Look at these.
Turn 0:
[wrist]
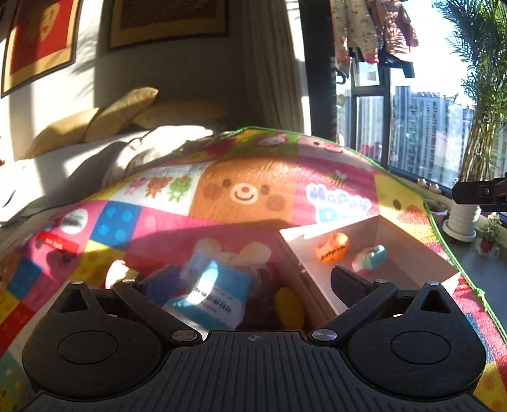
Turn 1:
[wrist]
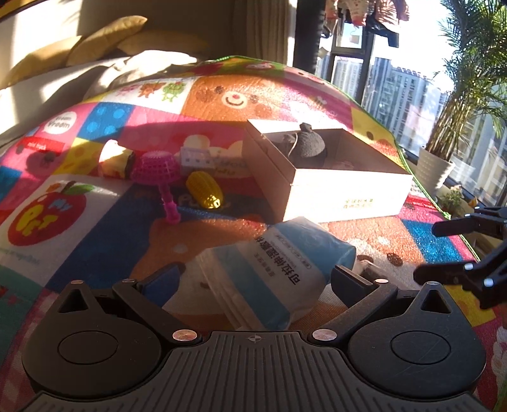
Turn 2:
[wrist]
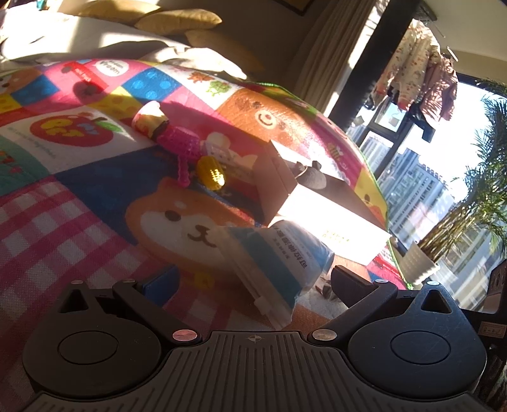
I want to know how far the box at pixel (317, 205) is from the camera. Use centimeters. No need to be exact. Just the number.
28

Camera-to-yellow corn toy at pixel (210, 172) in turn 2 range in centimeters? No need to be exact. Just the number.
29

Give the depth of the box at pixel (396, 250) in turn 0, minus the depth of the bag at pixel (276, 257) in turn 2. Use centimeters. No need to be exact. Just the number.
16

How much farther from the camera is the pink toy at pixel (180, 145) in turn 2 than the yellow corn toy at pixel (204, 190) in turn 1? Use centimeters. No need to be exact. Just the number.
6

